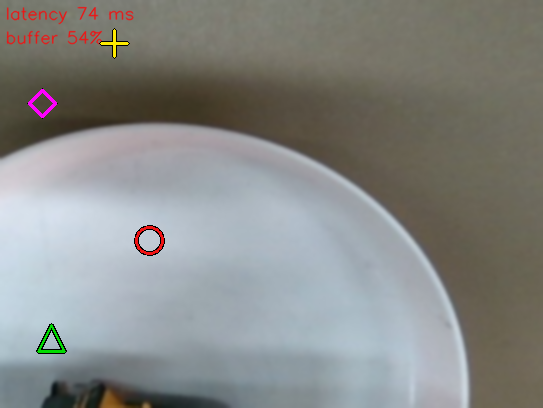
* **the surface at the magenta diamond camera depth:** 160 mm
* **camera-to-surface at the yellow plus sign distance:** 159 mm
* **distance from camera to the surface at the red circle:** 173 mm
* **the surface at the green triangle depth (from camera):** 176 mm
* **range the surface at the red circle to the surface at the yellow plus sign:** 56 mm
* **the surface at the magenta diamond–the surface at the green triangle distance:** 72 mm
